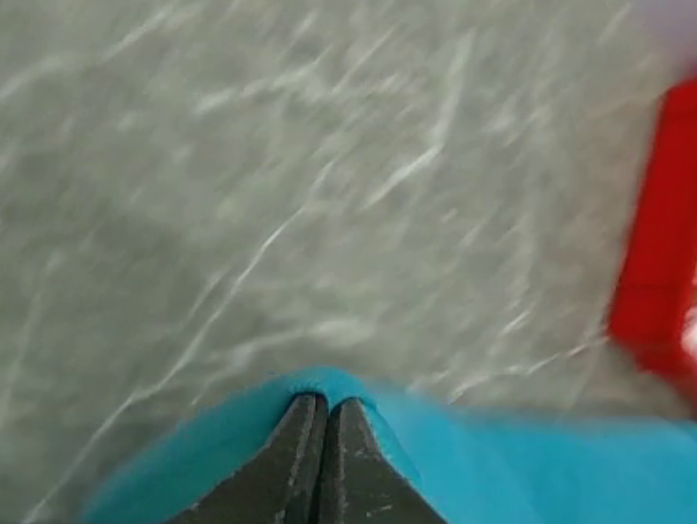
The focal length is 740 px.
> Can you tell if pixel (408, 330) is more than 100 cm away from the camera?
No
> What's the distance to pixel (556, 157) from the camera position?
60 cm
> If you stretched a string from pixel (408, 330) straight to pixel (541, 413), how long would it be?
17 cm
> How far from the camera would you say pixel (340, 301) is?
44 cm
